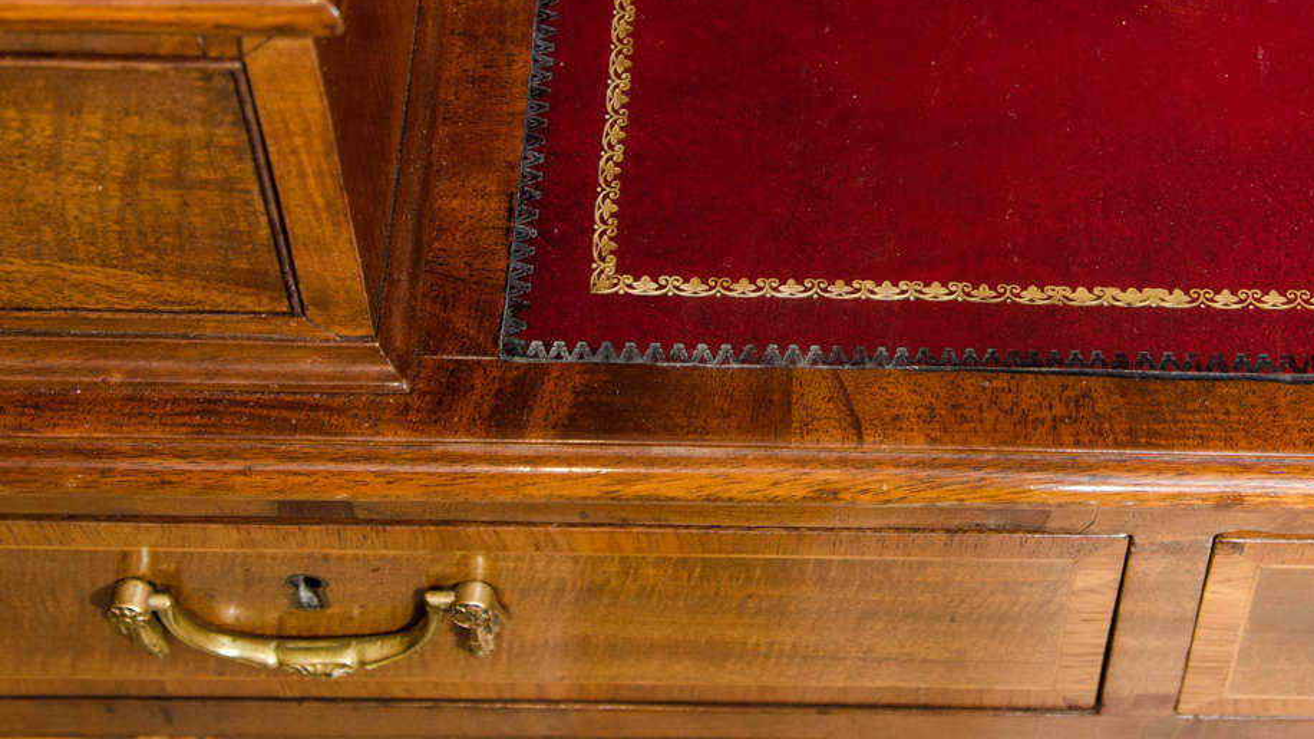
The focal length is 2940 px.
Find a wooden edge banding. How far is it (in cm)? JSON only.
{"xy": [307, 184], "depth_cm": 83.8}
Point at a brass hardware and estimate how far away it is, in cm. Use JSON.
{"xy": [307, 653], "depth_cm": 94.7}
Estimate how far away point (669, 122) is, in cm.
95.5
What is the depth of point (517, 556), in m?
0.94
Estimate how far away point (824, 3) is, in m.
0.99
